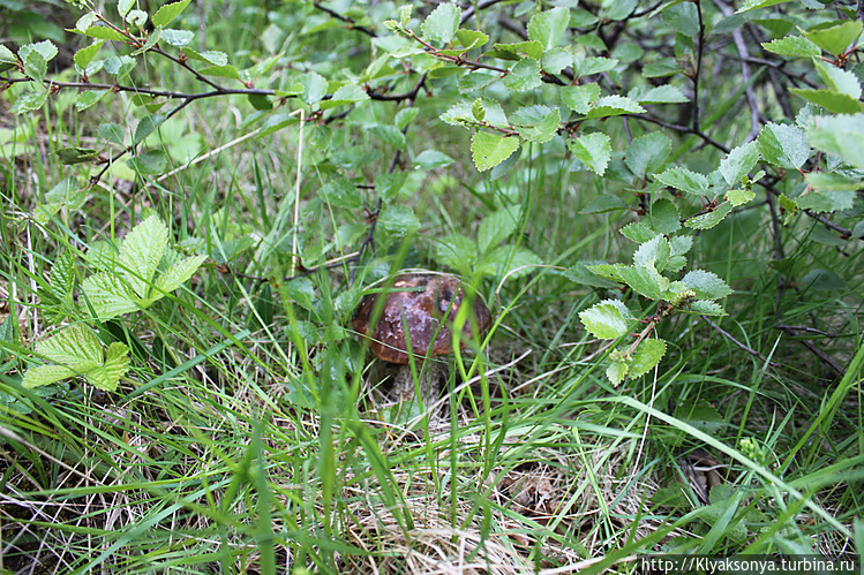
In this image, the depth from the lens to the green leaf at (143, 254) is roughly 34 centimeters.
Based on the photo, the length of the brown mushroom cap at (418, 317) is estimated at 8 centimeters.
